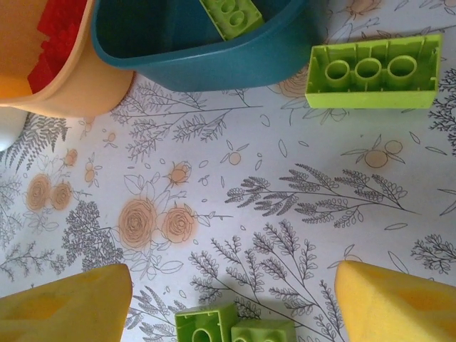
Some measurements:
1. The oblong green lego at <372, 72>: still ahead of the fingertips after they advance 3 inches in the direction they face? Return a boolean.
True
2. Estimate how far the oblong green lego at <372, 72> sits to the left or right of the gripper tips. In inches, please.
3.1 inches right.
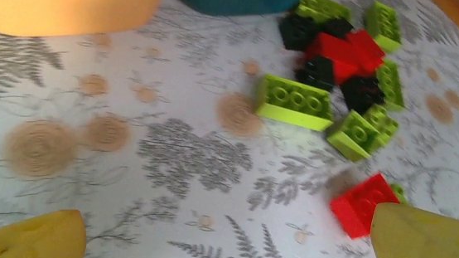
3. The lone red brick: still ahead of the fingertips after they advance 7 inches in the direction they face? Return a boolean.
False
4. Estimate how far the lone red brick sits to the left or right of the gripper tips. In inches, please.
4.2 inches right.
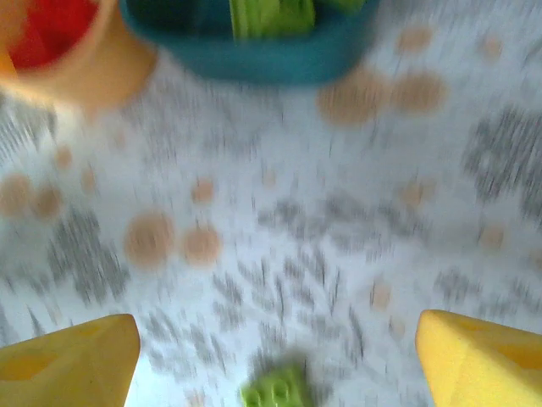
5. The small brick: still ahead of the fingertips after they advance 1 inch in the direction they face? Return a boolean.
True
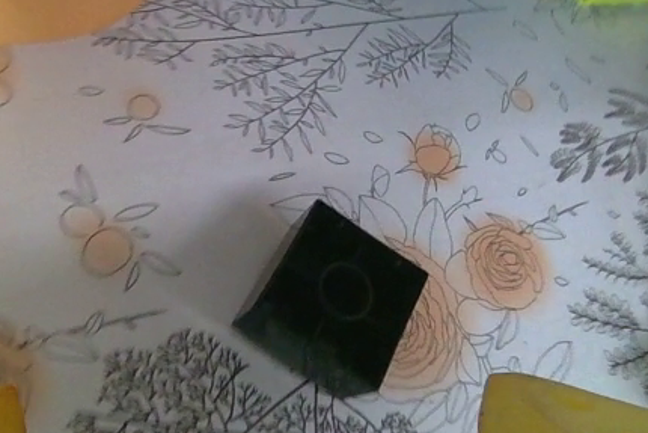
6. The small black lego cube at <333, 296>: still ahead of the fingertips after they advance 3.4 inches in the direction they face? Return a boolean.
False
